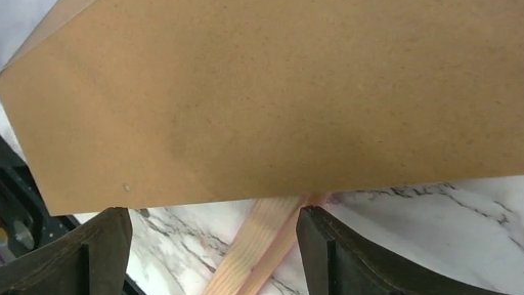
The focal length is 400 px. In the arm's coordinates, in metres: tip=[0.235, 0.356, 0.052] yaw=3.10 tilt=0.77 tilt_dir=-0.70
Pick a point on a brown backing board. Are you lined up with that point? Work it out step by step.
Brown backing board: at (286, 54)
Going straight down, the gripper lands at: (242, 196)
Offset right in the image ≈ 0.018 m
Offset up in the image ≈ 0.058 m
Image right, in the arm's axes = (cos(yaw), sin(yaw)) = (cos(3.10), sin(3.10)) = (-0.999, 0.042)
Image up, in the arm's axes = (-sin(yaw), cos(yaw)) = (-0.042, -0.999)
Move = offset right × image right + offset up × image up = 0.018 × (-0.999, 0.042) + 0.058 × (-0.042, -0.999) = (-0.020, -0.057) m
Goal = tip + move = (0.235, 0.356) + (-0.020, -0.057) = (0.215, 0.299) m
Length of the move = √((-0.020)² + (-0.057)²) = 0.060 m
Lined up (within 0.02 m)? 0.060 ≥ 0.02, so no
